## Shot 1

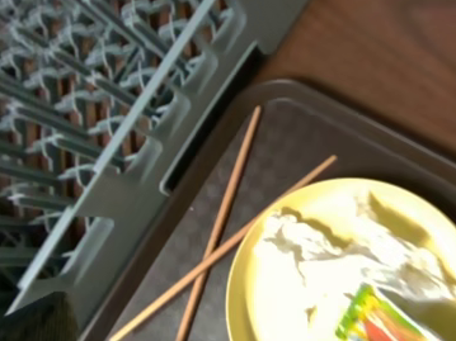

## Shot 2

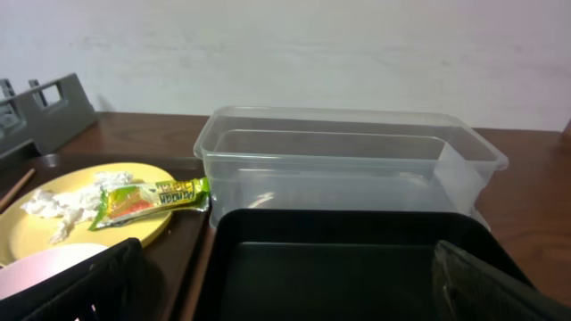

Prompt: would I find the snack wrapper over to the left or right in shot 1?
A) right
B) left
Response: A) right

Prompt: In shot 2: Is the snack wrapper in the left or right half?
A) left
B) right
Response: A) left

